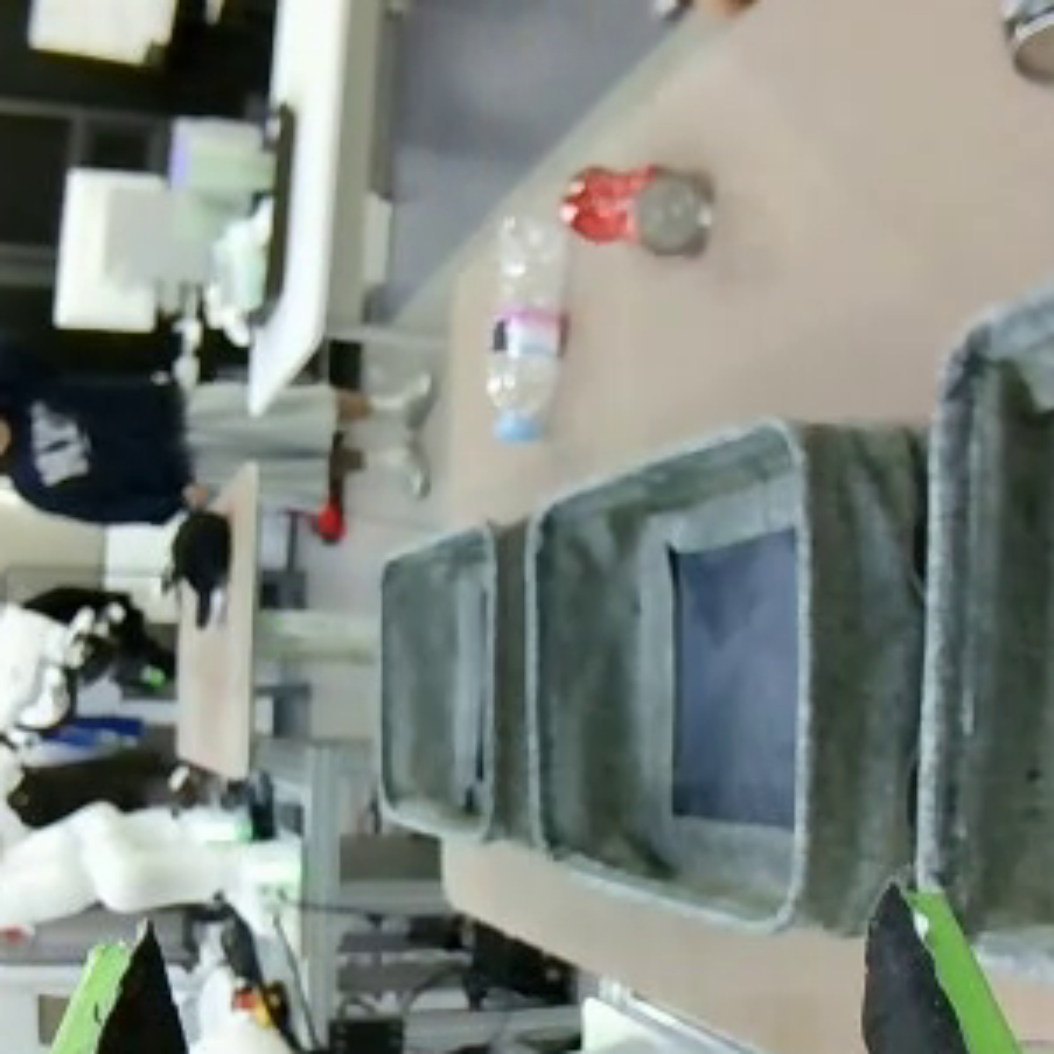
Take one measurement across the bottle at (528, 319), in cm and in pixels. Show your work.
Actual size ≈ 17.2 cm
Edge pixels: (519, 440), (537, 217)
Size in pixels = √((537 - 519)² + (440 - 217)²) = 224 px
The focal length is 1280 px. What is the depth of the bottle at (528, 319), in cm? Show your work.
Distance from the camera = focal length × actual size / size in pixels = 1280 × 17.2 / 224 = 98.3 cm
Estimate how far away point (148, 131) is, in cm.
539.1
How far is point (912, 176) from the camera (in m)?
0.557
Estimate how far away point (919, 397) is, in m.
0.553
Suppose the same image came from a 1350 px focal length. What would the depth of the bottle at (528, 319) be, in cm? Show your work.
Distance from the camera = focal length × actual size / size in pixels = 1350 × 17.2 / 224 = 103.7 cm
